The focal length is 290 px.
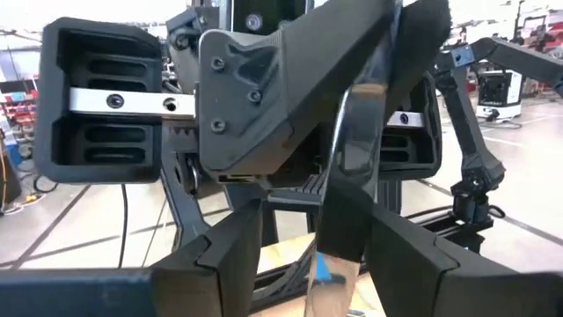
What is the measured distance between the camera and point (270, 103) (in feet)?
0.287

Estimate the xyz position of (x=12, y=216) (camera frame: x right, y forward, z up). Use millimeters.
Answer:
(-3017, 3140, -611)

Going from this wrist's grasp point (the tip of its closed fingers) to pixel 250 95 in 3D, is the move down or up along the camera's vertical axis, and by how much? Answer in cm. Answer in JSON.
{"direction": "up", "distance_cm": 4.2}

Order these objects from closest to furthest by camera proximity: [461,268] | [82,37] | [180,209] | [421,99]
[461,268] < [82,37] < [421,99] < [180,209]

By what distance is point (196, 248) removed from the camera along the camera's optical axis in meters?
0.067

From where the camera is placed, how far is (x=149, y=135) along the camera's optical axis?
11.7 centimetres

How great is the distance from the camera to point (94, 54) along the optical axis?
0.112 meters

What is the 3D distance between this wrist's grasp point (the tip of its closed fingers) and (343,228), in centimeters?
2.4

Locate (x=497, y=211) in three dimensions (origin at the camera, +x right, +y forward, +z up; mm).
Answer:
(501, 662, -119)

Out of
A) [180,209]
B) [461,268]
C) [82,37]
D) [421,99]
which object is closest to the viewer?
[461,268]

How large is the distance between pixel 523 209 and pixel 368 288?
2369 millimetres

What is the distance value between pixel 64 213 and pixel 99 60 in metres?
3.862

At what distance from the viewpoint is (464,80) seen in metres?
0.565

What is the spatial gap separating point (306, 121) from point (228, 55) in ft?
0.132

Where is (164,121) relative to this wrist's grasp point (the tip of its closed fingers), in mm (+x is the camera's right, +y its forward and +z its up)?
(-59, 6, 35)

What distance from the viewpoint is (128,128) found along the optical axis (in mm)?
115

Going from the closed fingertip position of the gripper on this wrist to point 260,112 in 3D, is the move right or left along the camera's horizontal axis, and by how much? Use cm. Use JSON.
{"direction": "left", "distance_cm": 1.8}

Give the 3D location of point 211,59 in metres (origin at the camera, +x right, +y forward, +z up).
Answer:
(-0.025, 0.099, 0.035)

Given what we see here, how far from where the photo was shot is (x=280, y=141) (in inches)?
3.58

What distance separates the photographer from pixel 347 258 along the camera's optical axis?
8.9 cm

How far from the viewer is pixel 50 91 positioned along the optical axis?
95 mm

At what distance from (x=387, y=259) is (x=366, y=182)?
0.023 meters

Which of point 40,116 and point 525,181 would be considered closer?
point 40,116

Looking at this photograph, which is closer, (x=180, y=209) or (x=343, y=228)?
(x=343, y=228)

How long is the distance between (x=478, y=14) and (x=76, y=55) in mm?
5278

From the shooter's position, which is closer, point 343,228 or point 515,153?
point 343,228

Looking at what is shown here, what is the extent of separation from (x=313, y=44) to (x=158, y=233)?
9.155 feet
